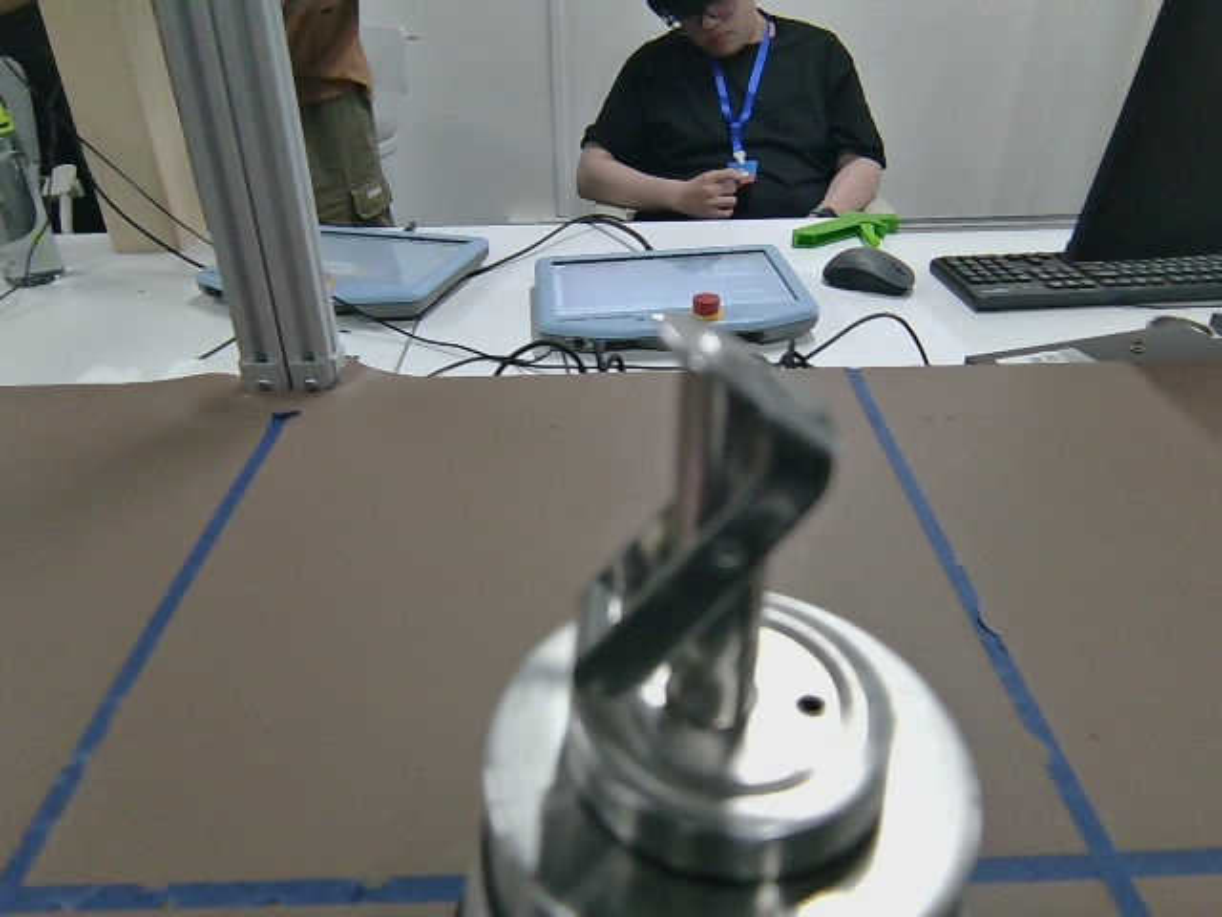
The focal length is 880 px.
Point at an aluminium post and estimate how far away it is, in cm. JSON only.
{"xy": [249, 193], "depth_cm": 54.3}
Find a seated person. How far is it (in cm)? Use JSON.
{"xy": [734, 98], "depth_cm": 171.9}
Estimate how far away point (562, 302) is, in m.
0.953
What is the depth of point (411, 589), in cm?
44.8
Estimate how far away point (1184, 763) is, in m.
0.352
